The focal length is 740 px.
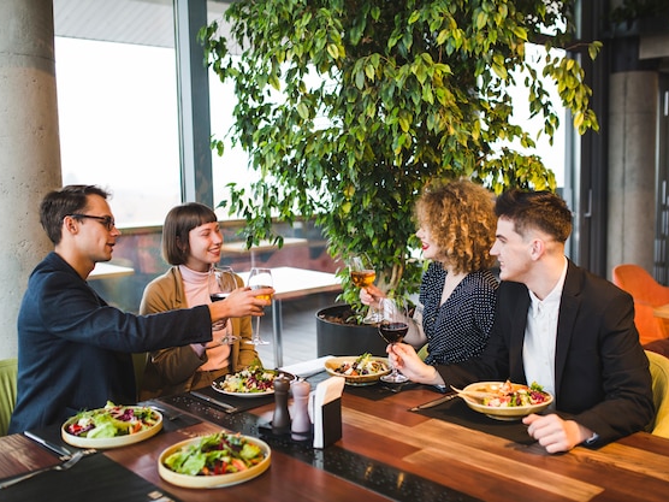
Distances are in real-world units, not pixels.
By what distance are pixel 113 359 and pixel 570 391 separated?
1.56 m

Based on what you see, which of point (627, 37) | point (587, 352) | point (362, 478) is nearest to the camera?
point (362, 478)

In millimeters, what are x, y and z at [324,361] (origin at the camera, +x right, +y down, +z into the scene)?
(-39, 424, 2829)

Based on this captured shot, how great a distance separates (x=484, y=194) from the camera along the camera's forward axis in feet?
10.3

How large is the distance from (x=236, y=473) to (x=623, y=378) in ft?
3.95

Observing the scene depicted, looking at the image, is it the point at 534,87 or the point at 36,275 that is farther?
the point at 534,87

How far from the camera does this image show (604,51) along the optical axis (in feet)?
25.4

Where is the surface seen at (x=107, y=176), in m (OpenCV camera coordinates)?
(-1.35, -0.44, 4.41)

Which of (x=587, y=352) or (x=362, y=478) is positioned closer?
(x=362, y=478)

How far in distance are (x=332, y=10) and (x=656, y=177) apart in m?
5.72

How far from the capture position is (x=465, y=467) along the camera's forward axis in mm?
1793

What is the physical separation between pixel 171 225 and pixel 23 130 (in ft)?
2.58

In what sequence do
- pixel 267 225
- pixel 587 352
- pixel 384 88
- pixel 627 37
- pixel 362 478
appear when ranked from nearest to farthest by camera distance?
pixel 362 478
pixel 587 352
pixel 384 88
pixel 267 225
pixel 627 37

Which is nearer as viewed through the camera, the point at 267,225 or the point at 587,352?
the point at 587,352

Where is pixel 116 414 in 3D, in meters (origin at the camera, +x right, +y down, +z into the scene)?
(-0.63, 0.47, 2.14)

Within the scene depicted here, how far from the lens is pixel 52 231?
8.78ft

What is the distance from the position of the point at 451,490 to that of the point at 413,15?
247 centimetres

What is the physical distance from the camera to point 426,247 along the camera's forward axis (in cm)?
303

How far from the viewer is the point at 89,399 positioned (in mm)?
2537

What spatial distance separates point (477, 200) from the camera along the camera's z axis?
3098 millimetres

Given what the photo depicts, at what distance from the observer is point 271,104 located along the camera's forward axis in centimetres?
409

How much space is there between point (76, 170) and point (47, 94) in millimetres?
924

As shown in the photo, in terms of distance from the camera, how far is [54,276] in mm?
2510
